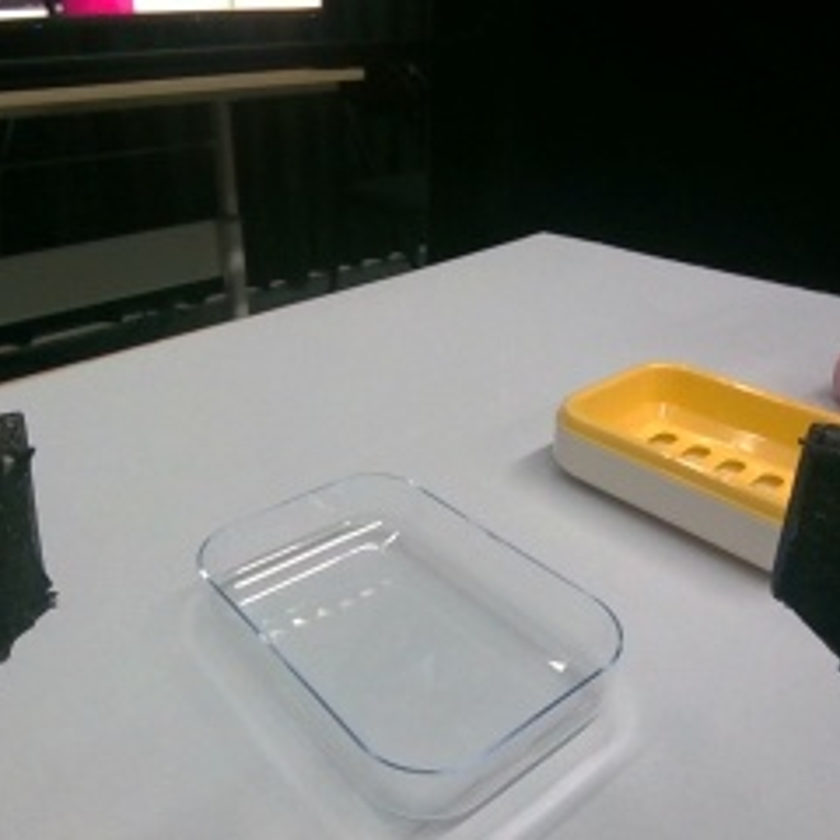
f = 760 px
check: width of the tray seen at (442, 652) < 68 millimeters? No
Depth of the tray seen at (442, 652) from the viewer in millimetres? 266 millimeters
